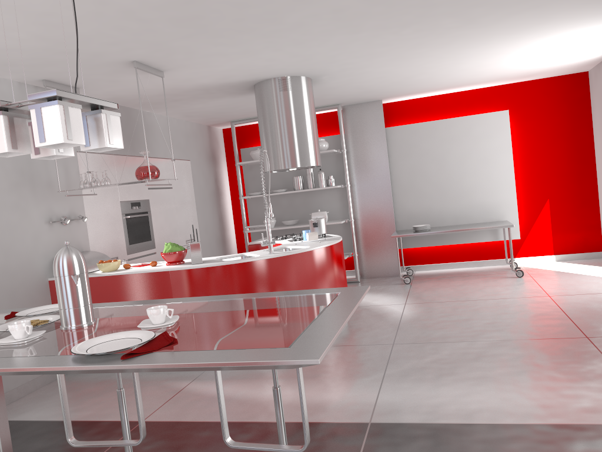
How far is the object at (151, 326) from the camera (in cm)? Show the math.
Edge pixels: (137, 325), (178, 320)
True size ~ 12.6 cm
Size in pixels = sqrt((178 - 137)**2 + (325 - 320)**2) = 41 px
Focal length ~ 520 px
Distance from the camera = focal length * true size / size in pixels = 520 * 12.6 / 41 = 159.8 cm
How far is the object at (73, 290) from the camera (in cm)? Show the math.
Edge pixels: (66, 241), (78, 327)
True size ~ 29.1 cm
Size in pixels = sqrt((78 - 66)**2 + (327 - 241)**2) = 87 px
Distance from the camera = focal length * true size / size in pixels = 520 * 29.1 / 87 = 173.9 cm
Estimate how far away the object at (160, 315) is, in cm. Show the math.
Edge pixels: (146, 312), (173, 312)
True size ~ 8.2 cm
Size in pixels = 173 - 146 = 27 px
Distance from the camera = focal length * true size / size in pixels = 520 * 8.2 / 27 = 157.9 cm
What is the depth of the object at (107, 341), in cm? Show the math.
Edge pixels: (71, 351), (155, 335)
True size ~ 22.9 cm
Size in pixels = sqrt((155 - 71)**2 + (351 - 335)**2) = 86 px
Distance from the camera = focal length * true size / size in pixels = 520 * 22.9 / 86 = 138.5 cm
